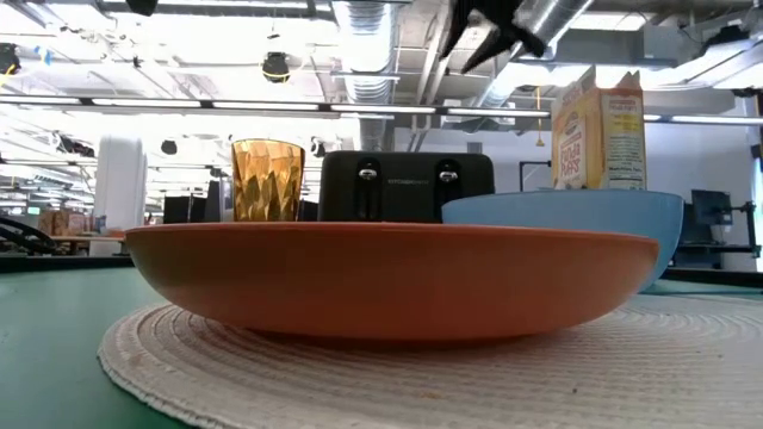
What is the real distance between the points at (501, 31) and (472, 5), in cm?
6.1
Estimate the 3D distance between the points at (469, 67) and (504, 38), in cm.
6.0
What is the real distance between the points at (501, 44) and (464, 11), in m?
0.067
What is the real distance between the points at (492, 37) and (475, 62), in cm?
4.1
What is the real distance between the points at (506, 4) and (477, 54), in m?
0.081
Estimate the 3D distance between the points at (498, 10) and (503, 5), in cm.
0.7
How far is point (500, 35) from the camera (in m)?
0.542
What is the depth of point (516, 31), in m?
0.538
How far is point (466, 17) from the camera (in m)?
0.508
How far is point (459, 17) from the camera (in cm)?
50.7
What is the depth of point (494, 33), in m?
0.554
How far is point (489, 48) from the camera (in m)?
0.543
